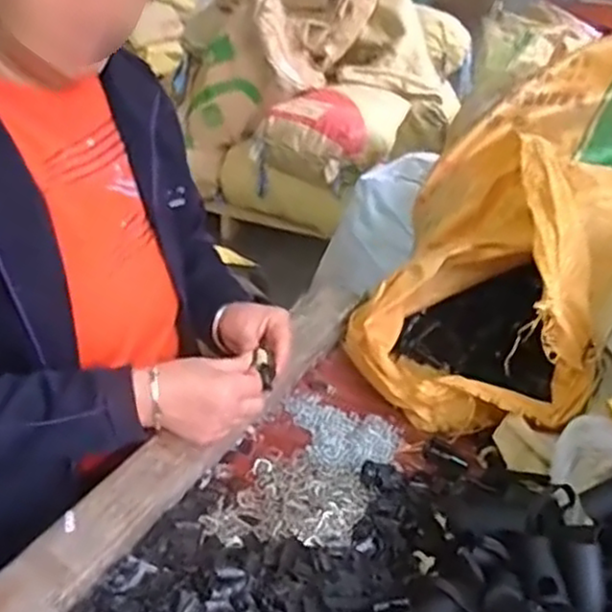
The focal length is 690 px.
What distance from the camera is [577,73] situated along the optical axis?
1172 millimetres

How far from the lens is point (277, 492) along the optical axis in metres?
0.714

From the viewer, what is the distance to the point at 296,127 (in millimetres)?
2456

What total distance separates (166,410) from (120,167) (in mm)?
274

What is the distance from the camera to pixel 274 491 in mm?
716

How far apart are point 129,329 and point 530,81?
0.778 meters

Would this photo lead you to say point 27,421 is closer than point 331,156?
Yes

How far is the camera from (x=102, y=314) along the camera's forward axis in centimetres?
75.3

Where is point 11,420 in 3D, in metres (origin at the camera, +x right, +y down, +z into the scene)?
(-0.276, 0.109, 0.641)

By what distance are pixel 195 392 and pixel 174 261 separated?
0.851 feet

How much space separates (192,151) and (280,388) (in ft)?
6.613

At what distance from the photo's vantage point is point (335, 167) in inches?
95.44

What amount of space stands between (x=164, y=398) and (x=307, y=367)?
0.263m

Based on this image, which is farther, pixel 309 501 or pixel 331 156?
pixel 331 156

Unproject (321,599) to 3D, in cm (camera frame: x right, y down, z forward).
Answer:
(1.3, 24.6, 54.7)

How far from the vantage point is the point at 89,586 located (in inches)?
22.53

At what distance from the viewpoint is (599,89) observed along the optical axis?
3.875 feet

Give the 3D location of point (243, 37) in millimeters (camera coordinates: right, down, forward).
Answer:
(-218, -900, 2603)

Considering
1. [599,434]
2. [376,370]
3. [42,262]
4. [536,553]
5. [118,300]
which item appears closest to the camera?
[536,553]

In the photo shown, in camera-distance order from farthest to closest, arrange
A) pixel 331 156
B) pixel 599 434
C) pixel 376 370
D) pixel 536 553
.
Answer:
pixel 331 156
pixel 376 370
pixel 599 434
pixel 536 553

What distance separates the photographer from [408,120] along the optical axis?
238.9cm

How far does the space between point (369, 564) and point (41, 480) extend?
1.215ft
